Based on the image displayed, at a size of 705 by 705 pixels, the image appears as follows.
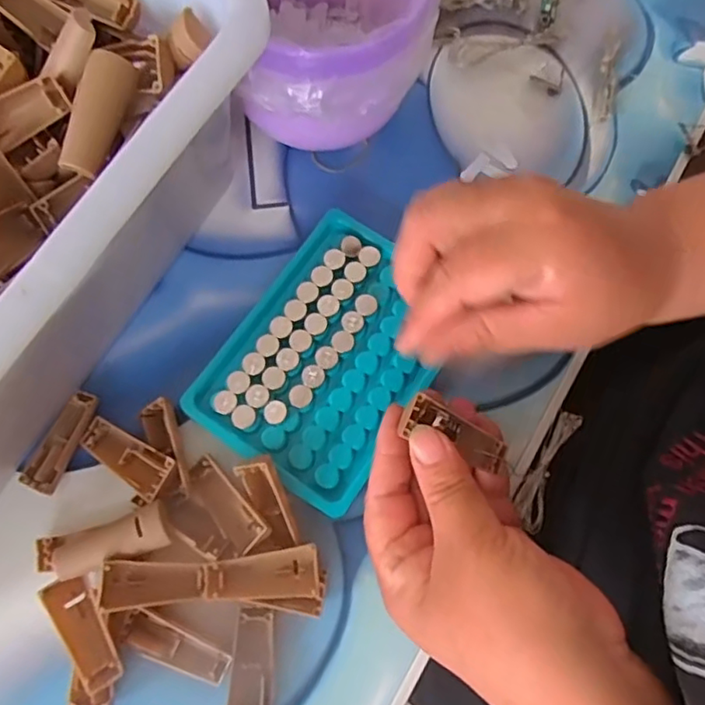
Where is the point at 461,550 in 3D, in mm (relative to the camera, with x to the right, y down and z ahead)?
(41, 75, 224)

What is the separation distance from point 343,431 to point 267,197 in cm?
14.1

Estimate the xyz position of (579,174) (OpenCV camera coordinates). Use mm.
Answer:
(134, -105, 351)

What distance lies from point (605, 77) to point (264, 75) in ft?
0.714

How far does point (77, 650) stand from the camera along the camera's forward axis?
24.9 cm

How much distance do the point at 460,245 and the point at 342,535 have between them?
148mm

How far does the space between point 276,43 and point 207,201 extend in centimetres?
10.3

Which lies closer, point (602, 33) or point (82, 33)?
point (82, 33)

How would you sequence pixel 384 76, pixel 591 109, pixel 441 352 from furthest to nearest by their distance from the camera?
1. pixel 591 109
2. pixel 384 76
3. pixel 441 352

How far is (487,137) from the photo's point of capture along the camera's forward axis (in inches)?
13.87

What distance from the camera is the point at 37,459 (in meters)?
0.284

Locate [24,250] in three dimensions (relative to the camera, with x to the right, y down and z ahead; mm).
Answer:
(-138, -43, 249)

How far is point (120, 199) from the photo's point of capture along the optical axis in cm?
21.1

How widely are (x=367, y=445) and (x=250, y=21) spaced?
0.625ft

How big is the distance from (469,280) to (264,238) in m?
0.143

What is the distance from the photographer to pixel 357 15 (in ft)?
1.096

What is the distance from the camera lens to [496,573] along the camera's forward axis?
0.215m

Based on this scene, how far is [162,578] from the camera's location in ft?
0.883

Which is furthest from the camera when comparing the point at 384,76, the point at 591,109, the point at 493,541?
the point at 591,109

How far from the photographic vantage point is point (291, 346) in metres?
0.294

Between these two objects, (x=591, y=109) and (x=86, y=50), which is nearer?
(x=86, y=50)

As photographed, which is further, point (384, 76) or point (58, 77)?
point (384, 76)

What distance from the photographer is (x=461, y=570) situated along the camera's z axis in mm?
220
